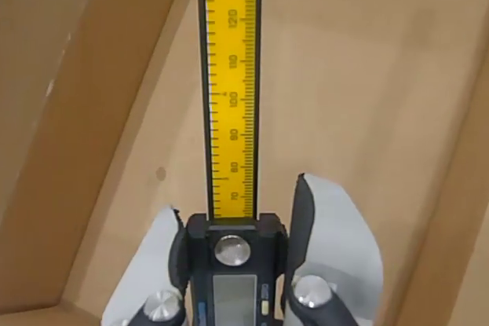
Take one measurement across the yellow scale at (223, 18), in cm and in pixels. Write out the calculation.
True size ≈ 1.5 cm
Opposite edges: (201, 18), (259, 18)
Apparent size = 259 - 201 = 58 px
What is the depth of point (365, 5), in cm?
22.4
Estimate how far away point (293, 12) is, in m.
0.235
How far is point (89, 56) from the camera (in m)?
0.212
